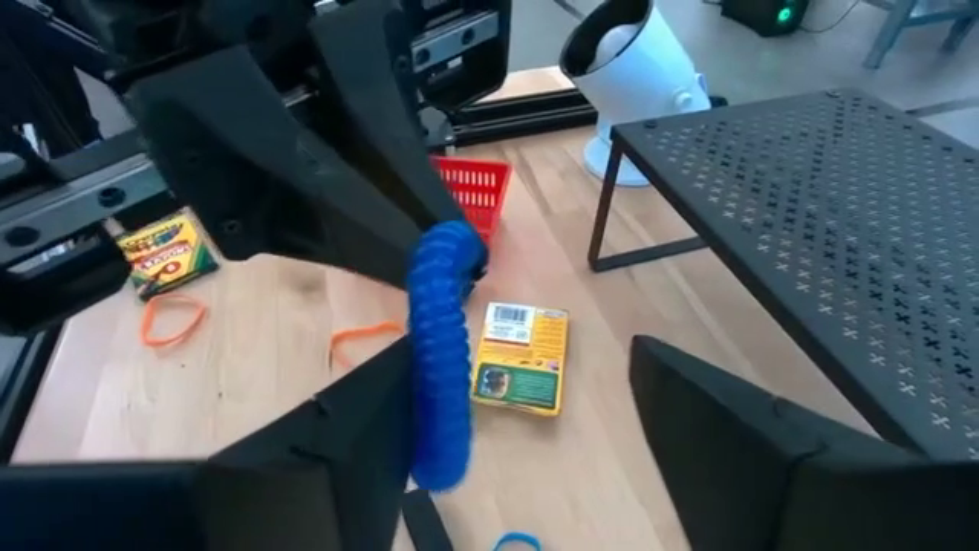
Does the end effector need a leftward or rightward shift to align with the coil?
left

Report the coil's offset above or below the gripper's aim line in the tool frame. Report lengths in inches. Leave out the unit. Count up as positive.
0.3

